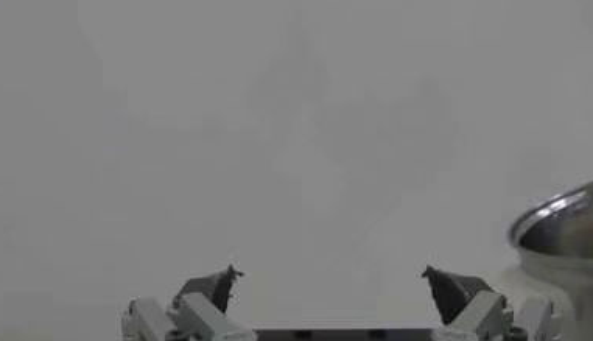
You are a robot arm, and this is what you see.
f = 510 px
what's the real distance pixel <263, 240> to pixel <537, 108>
(A) 853mm (B) 388mm (C) 80mm (D) 177mm
(B)
the depth at pixel <145, 156>?
(A) 644mm (B) 1036mm
(A)
Distance of pixel <114, 145> from the lens?
(A) 318mm (B) 913mm (C) 452mm (D) 643mm
(D)
What is the distance between the camera and pixel <385, 196>?
(A) 651mm (B) 1390mm
(A)
please estimate depth for pixel <263, 240>
(A) 399mm (B) 652mm (C) 244mm
(B)
Find the depth of pixel <167, 181>.
(A) 646mm (B) 1085mm
(A)
I want to know how far pixel <537, 108> is from the camera.
(A) 1809mm (B) 646mm (C) 1081mm
(B)
